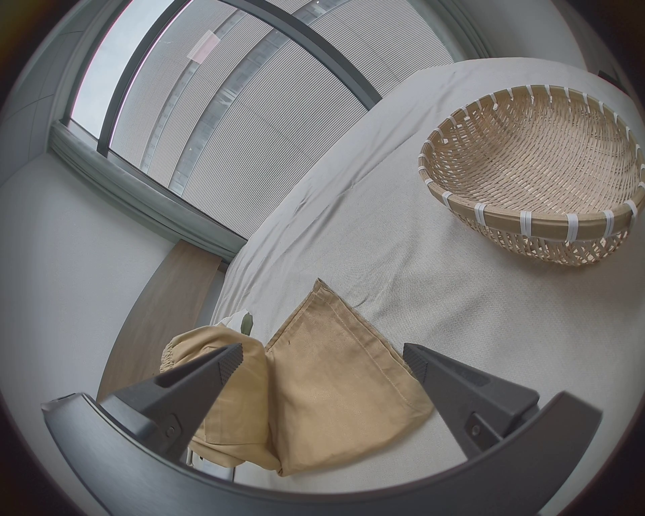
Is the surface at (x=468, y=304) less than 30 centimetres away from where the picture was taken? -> yes
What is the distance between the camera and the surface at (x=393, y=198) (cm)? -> 29.3 centimetres
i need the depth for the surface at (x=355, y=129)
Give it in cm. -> 73.8 centimetres
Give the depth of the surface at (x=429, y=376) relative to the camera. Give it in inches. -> 2.4 inches
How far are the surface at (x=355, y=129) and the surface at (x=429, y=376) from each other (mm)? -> 977 millimetres
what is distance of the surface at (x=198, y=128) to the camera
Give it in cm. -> 84.5 centimetres
